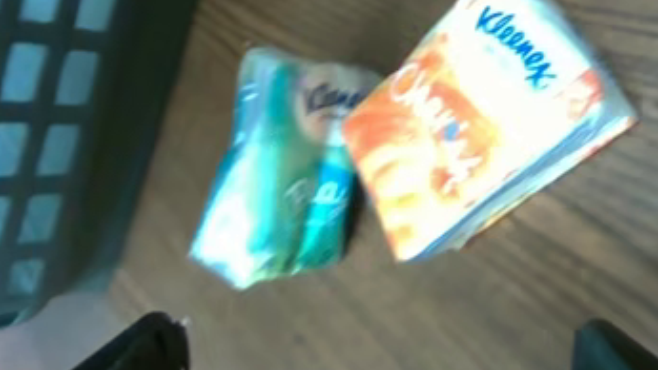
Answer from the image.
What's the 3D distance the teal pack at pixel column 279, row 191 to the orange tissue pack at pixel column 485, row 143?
roughly 7 cm
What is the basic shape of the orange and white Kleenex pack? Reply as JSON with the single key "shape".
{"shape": "rectangular"}
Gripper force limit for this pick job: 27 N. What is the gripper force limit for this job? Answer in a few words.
27 N
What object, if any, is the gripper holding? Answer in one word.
Nothing
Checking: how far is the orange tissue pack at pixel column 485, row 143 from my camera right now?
Depth: 16 cm.
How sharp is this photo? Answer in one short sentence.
The photo is soft and blurry.
